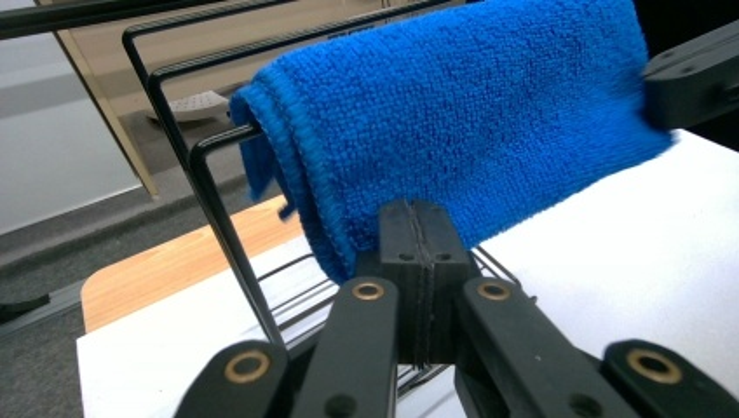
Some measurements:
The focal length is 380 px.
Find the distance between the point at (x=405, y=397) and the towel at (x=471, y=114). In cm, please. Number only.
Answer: 25.2
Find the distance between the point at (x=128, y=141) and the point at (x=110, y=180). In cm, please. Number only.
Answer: 14.3
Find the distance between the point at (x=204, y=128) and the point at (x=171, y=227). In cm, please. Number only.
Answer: 60.6
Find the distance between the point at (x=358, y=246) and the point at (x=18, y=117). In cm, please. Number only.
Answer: 133.1
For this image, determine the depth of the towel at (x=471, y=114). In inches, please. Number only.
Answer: 4.9
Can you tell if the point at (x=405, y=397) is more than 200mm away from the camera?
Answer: Yes
